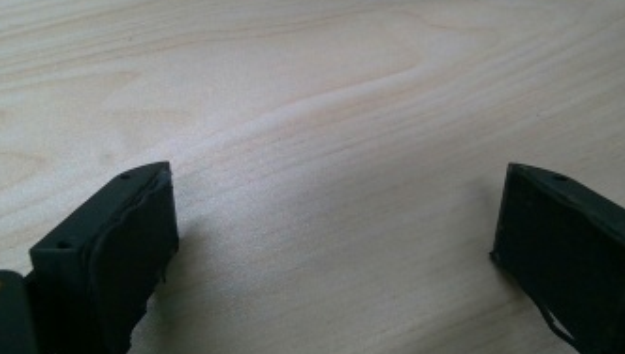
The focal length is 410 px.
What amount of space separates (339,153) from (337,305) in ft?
0.140

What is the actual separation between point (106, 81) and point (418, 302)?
115 mm

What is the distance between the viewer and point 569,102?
12.9cm

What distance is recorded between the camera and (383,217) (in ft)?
0.363

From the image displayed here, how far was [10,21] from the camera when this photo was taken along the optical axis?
0.461 feet

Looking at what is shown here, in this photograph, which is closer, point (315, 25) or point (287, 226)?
point (287, 226)

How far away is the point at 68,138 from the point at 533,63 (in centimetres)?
14.9

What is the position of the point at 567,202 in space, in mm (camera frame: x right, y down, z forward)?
(46, 5, 75)

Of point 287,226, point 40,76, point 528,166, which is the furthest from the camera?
point 40,76

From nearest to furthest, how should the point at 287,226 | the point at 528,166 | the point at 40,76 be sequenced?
the point at 528,166 < the point at 287,226 < the point at 40,76

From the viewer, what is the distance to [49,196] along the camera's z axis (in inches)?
4.38

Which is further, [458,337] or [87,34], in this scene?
[87,34]

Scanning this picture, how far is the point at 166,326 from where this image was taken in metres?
0.097

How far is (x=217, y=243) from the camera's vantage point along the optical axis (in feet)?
0.349

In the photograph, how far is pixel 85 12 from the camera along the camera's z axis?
0.470ft

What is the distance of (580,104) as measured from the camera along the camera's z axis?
128 mm

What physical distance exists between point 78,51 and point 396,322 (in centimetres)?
13.1

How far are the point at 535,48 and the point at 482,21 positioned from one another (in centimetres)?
2.0

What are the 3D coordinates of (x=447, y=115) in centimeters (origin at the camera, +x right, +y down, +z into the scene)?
(4.1, -1.9, 12.6)

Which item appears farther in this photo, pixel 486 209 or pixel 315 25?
pixel 315 25

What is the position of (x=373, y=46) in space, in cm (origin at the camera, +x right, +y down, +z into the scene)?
(2.1, -4.4, 13.8)

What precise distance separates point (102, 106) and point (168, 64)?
0.97 inches

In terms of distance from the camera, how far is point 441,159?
0.390ft
